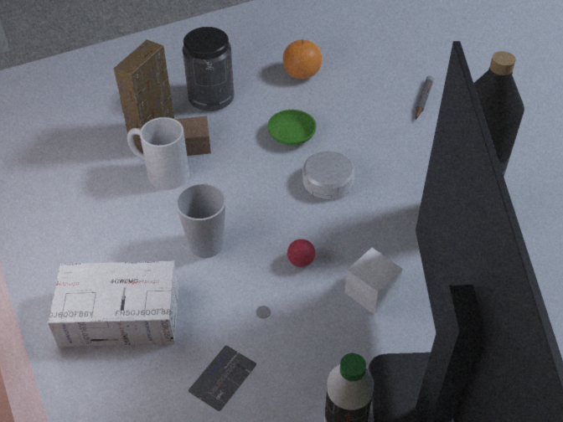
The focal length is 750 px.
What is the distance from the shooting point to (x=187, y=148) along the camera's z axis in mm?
1290

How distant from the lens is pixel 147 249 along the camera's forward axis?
1.17 meters

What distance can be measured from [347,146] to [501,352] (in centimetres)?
67.5

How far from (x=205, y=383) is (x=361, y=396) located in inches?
9.27

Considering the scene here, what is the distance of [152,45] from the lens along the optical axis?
121.9cm

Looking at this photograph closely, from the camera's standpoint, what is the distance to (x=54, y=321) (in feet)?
3.31

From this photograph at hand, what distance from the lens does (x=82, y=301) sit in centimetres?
102.9

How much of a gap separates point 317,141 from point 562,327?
1.682 feet

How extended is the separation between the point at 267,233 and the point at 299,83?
375mm

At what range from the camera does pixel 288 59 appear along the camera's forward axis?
140.0 cm

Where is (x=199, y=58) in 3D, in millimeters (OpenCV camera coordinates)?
(-140, -262, 1289)

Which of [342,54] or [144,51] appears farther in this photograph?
[342,54]

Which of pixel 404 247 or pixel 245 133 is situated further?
pixel 245 133

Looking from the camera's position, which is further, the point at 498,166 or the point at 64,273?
the point at 64,273

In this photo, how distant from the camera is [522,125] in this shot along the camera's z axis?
1.35 m

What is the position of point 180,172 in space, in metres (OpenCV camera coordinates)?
(-0.165, -0.064, 1.234)

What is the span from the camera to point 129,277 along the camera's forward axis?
105.5 centimetres
